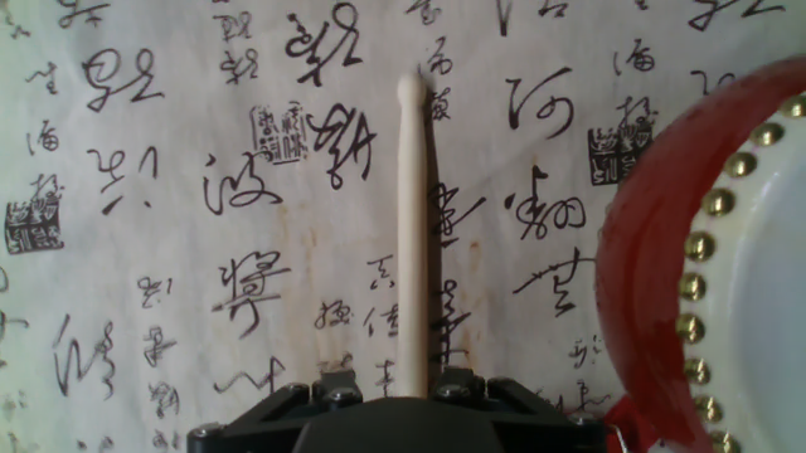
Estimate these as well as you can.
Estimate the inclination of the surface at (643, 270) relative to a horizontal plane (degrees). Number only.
82
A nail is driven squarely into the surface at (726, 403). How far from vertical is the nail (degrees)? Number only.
35
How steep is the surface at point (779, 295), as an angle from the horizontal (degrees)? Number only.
4
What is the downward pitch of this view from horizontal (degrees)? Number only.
85
